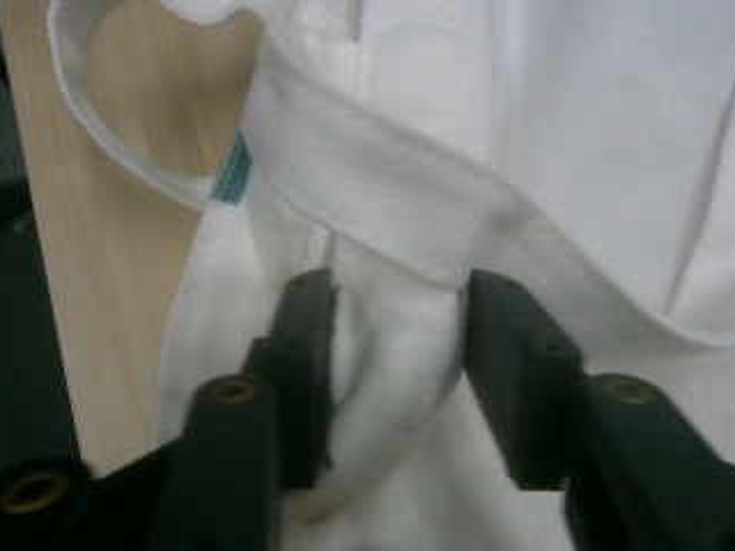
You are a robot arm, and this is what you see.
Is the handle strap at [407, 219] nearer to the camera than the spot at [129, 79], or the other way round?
The handle strap at [407, 219] is closest.

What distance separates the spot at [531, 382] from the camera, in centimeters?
Estimated at 7.3 cm.

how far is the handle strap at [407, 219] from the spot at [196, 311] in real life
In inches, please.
1.9 in

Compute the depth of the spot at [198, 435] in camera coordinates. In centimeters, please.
The camera is 6.0 cm from the spot at [198, 435].

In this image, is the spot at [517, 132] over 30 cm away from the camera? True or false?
False.

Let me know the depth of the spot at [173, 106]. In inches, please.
Roughly 6.6 in.

